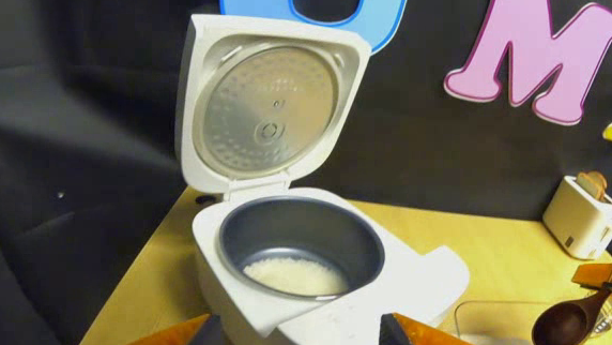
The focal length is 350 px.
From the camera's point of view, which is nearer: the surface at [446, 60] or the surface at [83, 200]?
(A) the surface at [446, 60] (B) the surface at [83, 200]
A
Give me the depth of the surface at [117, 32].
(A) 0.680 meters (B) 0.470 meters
B
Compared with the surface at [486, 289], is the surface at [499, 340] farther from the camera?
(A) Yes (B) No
B
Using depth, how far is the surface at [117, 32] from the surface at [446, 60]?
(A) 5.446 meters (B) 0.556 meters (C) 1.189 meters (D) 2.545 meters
B
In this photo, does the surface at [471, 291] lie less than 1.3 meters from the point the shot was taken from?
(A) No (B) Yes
B
